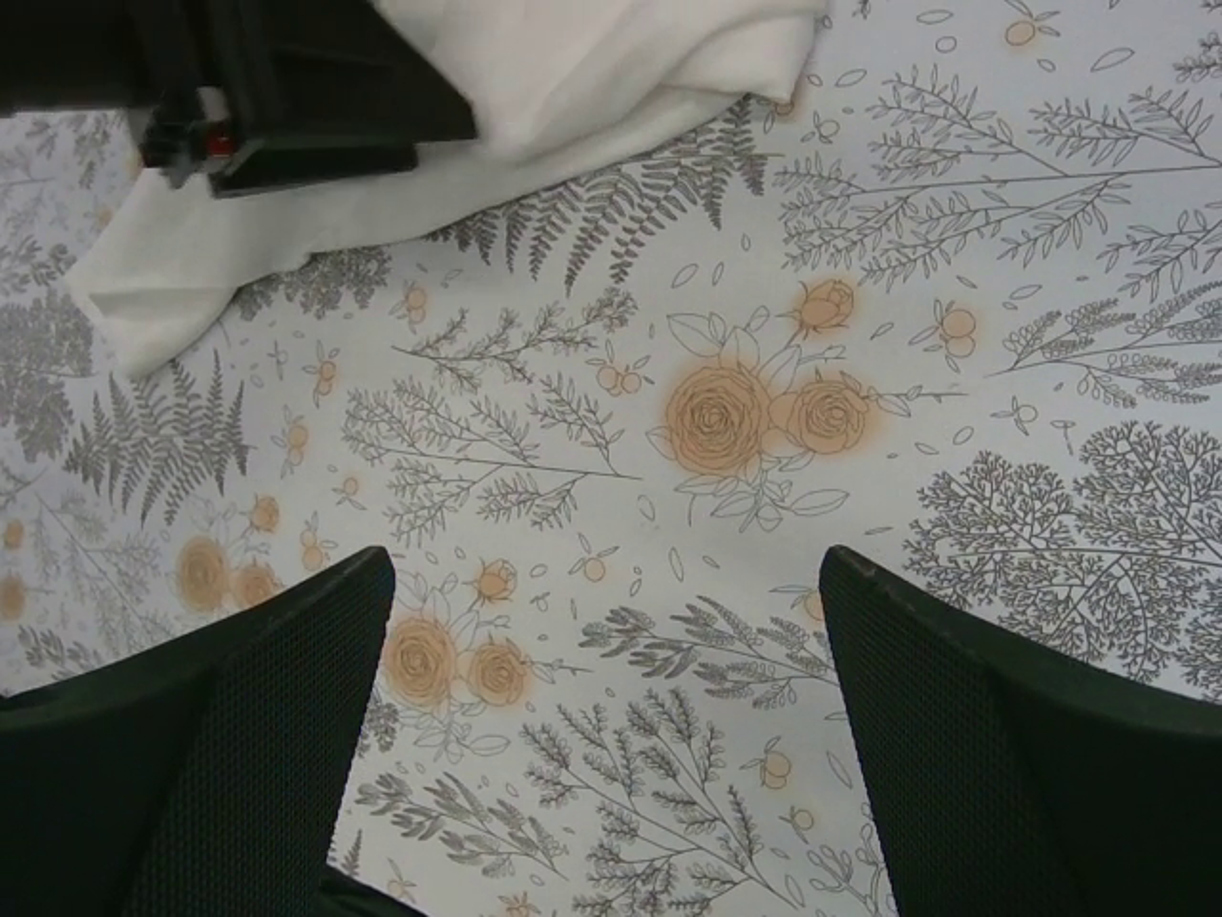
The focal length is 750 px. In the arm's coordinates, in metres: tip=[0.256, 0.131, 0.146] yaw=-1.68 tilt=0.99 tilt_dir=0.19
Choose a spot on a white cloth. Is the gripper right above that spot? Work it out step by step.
White cloth: at (575, 85)
Spot straight below the gripper: (766, 539)
Error right in the image ≈ -0.062 m
Error up in the image ≈ 0.168 m
Image right, in the arm's axes = (cos(yaw), sin(yaw)) = (cos(-1.68), sin(-1.68)) = (-0.109, -0.994)
Image up, in the arm's axes = (-sin(yaw), cos(yaw)) = (0.994, -0.109)
Move = error right × image right + error up × image up = -0.062 × (-0.109, -0.994) + 0.168 × (0.994, -0.109) = (0.174, 0.043) m
Goal = tip + move = (0.256, 0.131) + (0.174, 0.043) = (0.430, 0.174) m
Distance to move = √(0.174² + 0.043²) = 0.179 m
Lined up (within 0.02 m)? 0.179 ≥ 0.02, so no
